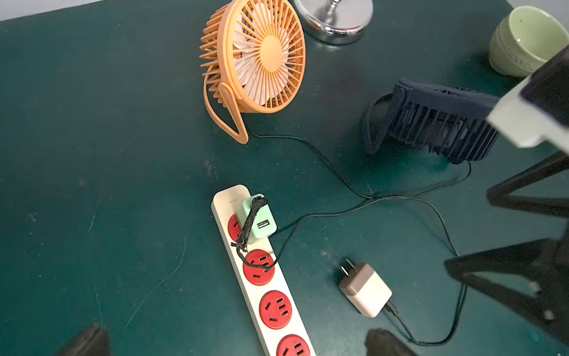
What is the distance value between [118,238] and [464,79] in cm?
59.9

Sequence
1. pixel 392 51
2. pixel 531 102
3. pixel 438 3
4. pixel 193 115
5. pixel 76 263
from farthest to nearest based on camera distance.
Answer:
1. pixel 438 3
2. pixel 392 51
3. pixel 193 115
4. pixel 76 263
5. pixel 531 102

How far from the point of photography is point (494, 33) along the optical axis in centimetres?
55.2

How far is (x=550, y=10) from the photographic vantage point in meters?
0.675

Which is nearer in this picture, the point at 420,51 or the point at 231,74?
the point at 231,74

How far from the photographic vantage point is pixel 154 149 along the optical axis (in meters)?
0.340

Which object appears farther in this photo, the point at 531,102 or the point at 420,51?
the point at 420,51

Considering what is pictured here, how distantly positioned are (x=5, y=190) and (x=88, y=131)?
111mm

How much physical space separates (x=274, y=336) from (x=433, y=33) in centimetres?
55.8

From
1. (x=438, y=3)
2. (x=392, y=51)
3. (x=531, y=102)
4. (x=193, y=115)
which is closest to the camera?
(x=531, y=102)

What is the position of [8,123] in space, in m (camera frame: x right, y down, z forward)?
(-0.343, -0.064, 0.293)

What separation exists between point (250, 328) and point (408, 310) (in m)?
0.202

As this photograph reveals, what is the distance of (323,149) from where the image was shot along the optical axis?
415mm

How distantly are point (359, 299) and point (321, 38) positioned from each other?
0.373 m

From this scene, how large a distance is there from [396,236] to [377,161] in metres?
0.103

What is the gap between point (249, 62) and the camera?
310 mm

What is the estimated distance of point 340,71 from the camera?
1.547ft

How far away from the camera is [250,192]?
0.361 meters

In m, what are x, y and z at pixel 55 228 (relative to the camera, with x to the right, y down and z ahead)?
(-0.262, 0.054, 0.275)

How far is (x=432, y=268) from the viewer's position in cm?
40.4

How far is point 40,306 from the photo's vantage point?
0.248 m

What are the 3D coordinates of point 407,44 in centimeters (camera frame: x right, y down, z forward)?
(20.6, -21.6, 53.5)

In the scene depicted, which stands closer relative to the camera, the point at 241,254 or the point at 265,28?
the point at 241,254
